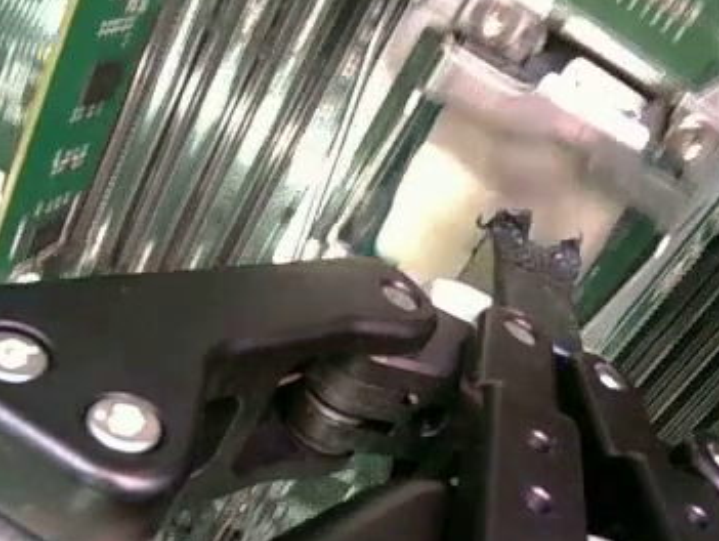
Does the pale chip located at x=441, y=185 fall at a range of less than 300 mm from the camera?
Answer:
yep
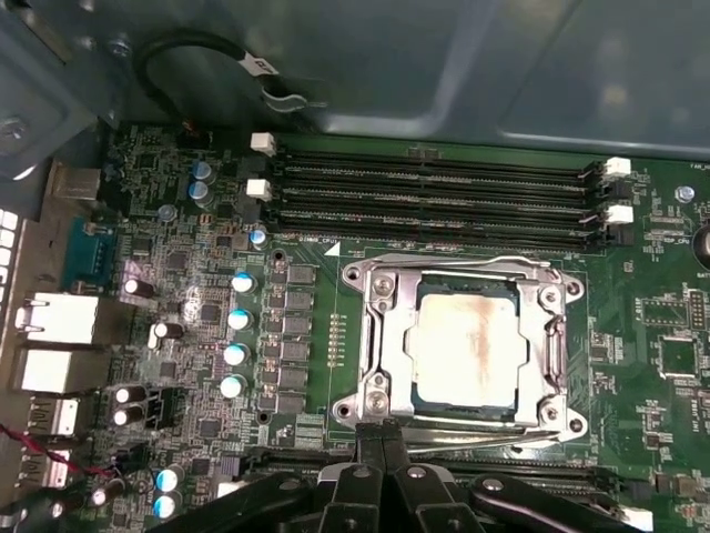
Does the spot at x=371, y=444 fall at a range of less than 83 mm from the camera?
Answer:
nope
